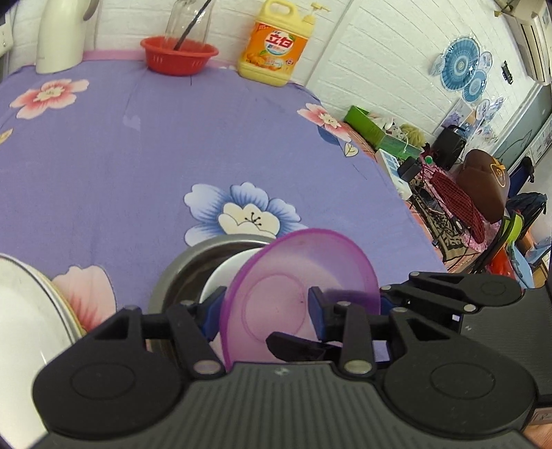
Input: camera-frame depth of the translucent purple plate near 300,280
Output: 138 mm.
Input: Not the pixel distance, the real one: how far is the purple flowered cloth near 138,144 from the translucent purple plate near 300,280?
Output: 260 mm.
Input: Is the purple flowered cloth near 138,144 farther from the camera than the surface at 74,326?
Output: Yep.
